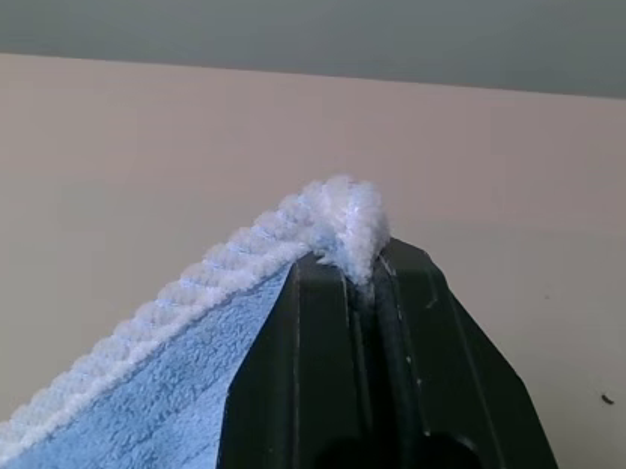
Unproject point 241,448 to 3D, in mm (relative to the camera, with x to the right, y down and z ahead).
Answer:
(-7, 22, 61)

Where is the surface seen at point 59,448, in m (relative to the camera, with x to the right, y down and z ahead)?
(-0.051, 0.044, 0.118)

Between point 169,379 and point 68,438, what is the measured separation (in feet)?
0.107

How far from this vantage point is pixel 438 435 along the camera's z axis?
6.0 cm

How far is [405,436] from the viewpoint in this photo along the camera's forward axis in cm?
6.2

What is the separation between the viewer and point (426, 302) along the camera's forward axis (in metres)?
0.073

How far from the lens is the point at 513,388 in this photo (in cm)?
6.6

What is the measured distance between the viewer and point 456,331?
0.070 metres

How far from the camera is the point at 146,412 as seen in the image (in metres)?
0.107

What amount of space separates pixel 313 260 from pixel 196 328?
44 mm

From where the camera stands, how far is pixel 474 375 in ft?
0.216

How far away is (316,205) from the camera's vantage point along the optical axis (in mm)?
99

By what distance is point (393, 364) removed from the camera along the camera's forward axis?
0.223 ft

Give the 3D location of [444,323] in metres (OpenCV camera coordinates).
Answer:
(0.016, 0.011, 0.071)

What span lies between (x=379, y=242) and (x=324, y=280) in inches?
0.55
